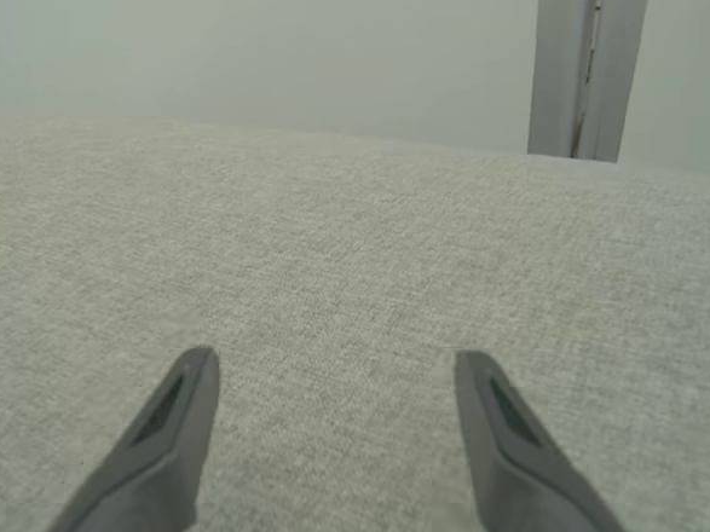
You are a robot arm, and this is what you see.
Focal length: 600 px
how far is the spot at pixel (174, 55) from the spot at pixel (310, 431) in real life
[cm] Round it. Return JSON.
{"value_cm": 62}

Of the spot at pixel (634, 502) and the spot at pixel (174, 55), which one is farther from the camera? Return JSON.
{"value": "spot at pixel (174, 55)"}

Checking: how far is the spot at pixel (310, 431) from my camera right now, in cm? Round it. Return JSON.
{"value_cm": 12}

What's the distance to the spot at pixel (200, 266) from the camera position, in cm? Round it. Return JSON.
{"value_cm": 18}

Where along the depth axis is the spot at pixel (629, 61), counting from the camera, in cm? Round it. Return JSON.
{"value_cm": 48}

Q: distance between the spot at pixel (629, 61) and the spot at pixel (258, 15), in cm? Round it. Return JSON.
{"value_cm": 33}

